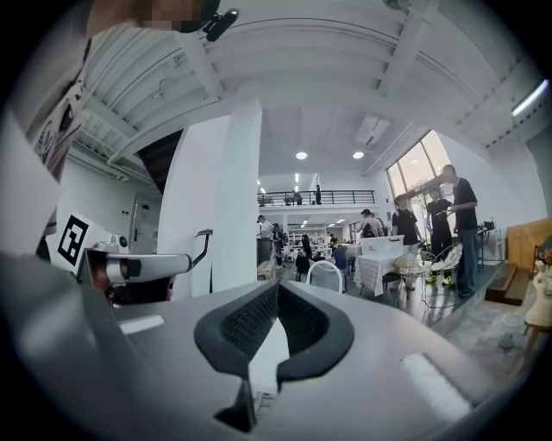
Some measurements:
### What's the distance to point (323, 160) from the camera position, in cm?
657.6 centimetres

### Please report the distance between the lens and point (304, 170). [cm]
751.5 centimetres

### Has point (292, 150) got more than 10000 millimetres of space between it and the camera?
no

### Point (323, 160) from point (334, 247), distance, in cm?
465.1 centimetres

